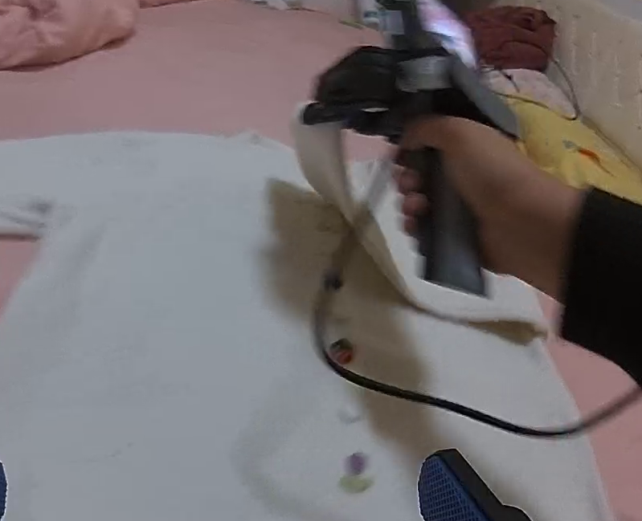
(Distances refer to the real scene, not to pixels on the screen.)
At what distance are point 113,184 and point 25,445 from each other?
26.7cm

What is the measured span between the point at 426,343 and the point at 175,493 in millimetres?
255

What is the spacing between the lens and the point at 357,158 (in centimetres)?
67.7

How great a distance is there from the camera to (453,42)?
0.940 feet

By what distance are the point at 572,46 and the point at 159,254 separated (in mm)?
1479

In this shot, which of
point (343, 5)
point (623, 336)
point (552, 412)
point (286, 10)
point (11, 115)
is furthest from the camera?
point (343, 5)

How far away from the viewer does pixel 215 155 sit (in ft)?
1.745

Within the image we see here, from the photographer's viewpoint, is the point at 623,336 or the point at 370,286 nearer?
the point at 623,336

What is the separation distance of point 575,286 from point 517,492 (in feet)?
0.680

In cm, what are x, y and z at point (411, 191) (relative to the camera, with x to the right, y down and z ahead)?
(5.3, -4.0, 28.1)

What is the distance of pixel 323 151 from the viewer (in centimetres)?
39.6

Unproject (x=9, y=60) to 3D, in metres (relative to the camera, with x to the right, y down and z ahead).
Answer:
(-0.421, -0.303, 0.562)

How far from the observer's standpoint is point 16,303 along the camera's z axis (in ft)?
0.913

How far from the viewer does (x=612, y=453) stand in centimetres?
42.1

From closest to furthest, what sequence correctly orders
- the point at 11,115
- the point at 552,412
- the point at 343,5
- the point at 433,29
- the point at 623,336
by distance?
the point at 623,336, the point at 433,29, the point at 552,412, the point at 11,115, the point at 343,5

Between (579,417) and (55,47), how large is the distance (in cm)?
79.3

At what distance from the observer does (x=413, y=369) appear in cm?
39.1

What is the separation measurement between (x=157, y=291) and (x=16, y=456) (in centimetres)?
16.4

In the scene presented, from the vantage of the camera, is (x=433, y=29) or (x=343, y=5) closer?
(x=433, y=29)

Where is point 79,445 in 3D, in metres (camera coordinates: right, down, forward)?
(-0.132, 0.103, 0.238)

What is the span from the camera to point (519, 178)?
0.226m

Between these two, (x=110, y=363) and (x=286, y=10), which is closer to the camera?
(x=110, y=363)

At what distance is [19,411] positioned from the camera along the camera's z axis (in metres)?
0.234
